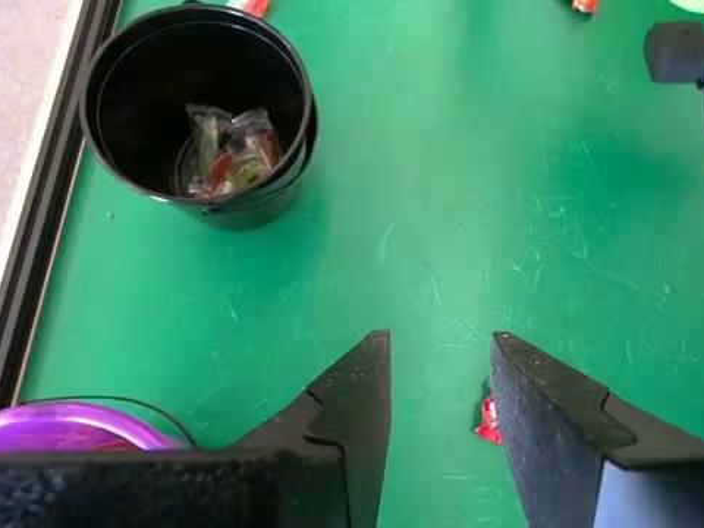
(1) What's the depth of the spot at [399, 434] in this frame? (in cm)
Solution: about 37.7 centimetres
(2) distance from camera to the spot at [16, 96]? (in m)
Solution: about 1.364 metres
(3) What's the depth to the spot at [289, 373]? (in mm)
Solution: about 390 millimetres
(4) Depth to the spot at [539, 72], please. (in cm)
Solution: about 45.5 centimetres
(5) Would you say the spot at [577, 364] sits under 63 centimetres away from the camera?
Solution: yes
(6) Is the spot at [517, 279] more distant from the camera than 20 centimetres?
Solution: yes
